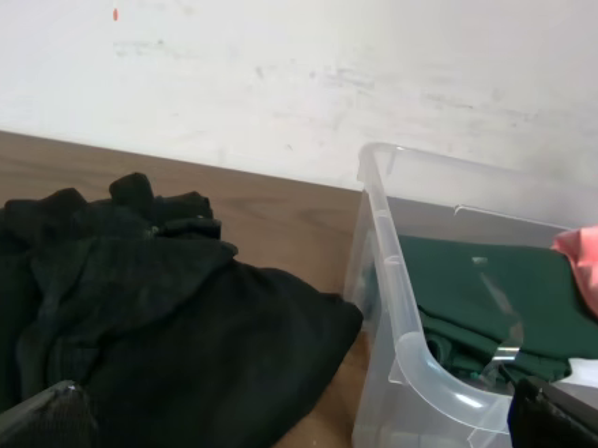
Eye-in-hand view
Measured at the fingertips, my distance to the container at (x=431, y=428) is 11.3cm.
Horizontally, the green garment at (x=461, y=273) is offset from the gripper to the right.
Only counting the approach direction, the green garment at (x=461, y=273) is forward of the fingertip plane by 23.1cm.
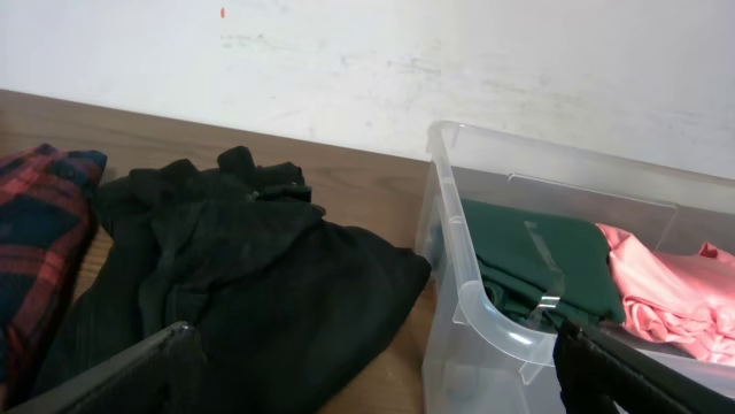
Measured at the fingertips, my distance to the pink garment at (x=678, y=288) is 37.8cm.
Horizontally, the green garment at (x=519, y=276) is offset from the gripper to the right.
Only counting the approach direction, the green garment at (x=519, y=276) is forward of the fingertip plane by 17.3cm.
